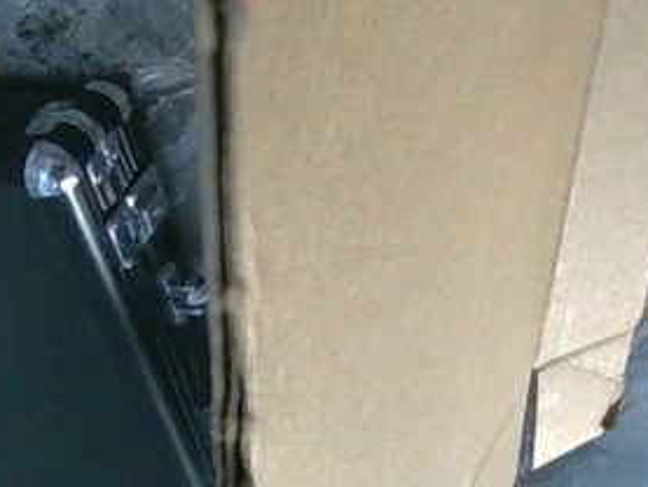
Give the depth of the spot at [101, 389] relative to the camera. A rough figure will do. 43 centimeters.
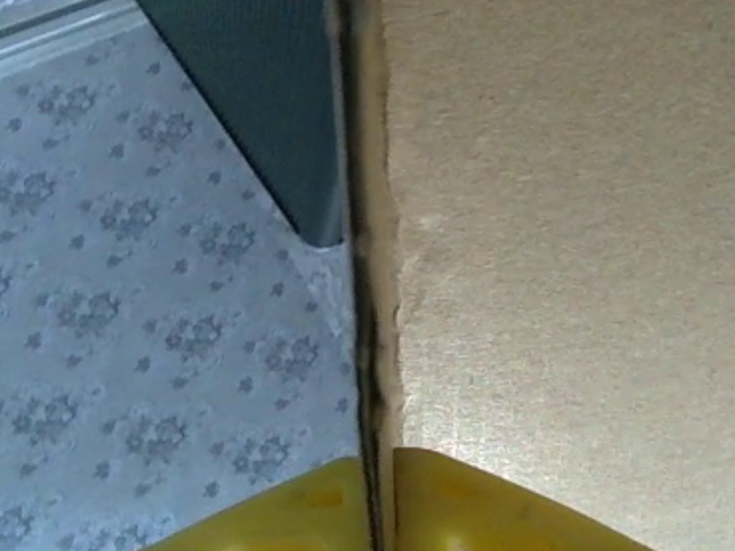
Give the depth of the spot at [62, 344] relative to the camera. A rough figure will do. 64 centimeters.
